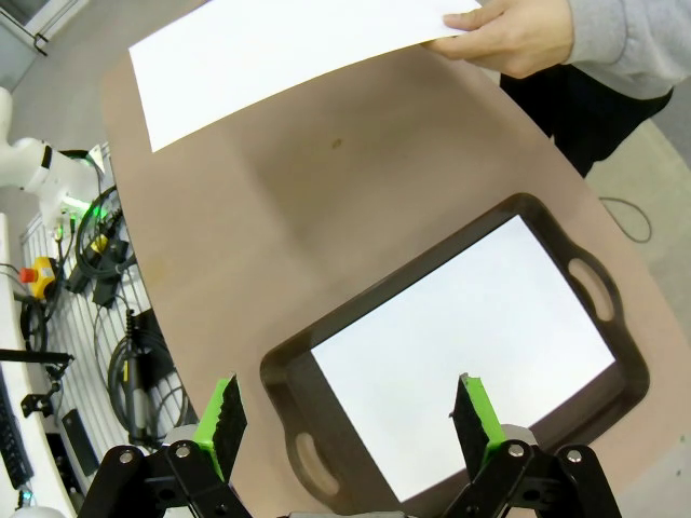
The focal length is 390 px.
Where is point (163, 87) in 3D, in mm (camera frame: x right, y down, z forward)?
(-166, -163, 297)

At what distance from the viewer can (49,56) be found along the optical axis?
2546 mm

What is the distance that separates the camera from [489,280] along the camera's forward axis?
1.399ft

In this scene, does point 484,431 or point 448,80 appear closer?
point 484,431

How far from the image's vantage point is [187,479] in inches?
3.85

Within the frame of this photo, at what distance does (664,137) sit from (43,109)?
13.357ft

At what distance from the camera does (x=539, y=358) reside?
39.3 cm

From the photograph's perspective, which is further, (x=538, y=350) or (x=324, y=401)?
(x=324, y=401)

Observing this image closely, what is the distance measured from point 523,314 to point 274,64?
1.182 ft

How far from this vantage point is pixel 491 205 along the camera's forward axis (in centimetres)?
45.0

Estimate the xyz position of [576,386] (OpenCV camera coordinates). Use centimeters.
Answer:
(25.7, 13.3, 37.5)

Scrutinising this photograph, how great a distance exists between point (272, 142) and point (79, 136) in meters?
2.303

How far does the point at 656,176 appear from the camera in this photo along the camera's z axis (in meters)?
1.218

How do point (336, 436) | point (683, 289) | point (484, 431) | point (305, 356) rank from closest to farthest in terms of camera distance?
point (484, 431), point (336, 436), point (305, 356), point (683, 289)

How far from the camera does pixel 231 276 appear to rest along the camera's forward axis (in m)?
0.513

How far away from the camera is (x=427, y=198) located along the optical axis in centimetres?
47.2

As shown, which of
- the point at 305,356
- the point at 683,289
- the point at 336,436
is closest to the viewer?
the point at 336,436

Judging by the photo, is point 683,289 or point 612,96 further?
point 683,289

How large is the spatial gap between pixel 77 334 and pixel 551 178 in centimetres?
97.6

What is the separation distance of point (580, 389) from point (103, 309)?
0.883 meters

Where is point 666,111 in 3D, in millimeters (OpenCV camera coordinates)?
(1465, -725, 1248)

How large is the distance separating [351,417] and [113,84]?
83.6cm

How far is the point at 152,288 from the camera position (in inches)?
21.35
